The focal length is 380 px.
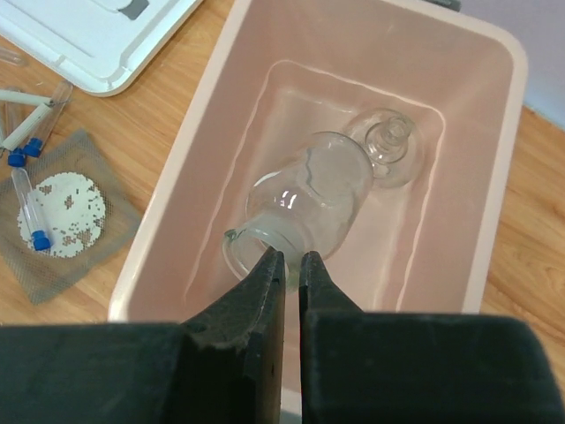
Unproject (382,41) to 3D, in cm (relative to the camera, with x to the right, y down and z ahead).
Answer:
(8.2, -14.0, 30.3)

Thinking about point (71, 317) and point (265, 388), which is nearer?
point (265, 388)

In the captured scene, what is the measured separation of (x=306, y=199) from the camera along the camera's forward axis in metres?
0.165

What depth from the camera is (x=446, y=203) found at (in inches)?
11.98

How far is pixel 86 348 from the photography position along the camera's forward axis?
0.034 m

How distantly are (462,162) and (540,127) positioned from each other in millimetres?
190

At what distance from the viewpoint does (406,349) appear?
3.2 centimetres

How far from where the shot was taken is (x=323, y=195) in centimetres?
16.9

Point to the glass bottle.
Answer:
(319, 190)

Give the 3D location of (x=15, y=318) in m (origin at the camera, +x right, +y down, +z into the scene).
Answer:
(-0.243, 0.097, 0.362)

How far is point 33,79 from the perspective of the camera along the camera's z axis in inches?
16.07

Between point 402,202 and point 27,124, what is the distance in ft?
1.214

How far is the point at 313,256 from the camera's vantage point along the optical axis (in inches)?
5.07

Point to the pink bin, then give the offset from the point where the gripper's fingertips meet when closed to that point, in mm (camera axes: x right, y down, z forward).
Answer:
[208,177], offset (-60, -44, 143)

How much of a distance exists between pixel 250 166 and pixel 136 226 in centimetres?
12.5

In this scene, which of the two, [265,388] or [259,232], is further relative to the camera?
[259,232]

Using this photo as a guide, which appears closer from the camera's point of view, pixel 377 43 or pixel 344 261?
pixel 377 43

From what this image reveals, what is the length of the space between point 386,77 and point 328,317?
1.147 feet

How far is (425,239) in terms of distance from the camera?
327 millimetres
